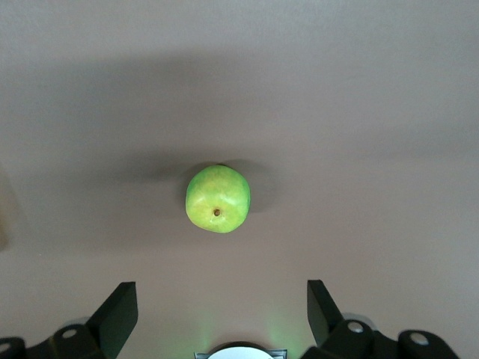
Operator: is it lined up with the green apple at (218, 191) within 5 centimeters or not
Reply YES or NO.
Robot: YES.
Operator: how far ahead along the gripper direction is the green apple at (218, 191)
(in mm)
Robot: 165 millimeters.
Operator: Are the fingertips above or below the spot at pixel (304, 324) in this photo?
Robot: Above.
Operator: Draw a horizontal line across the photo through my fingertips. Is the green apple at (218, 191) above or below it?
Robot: Above.
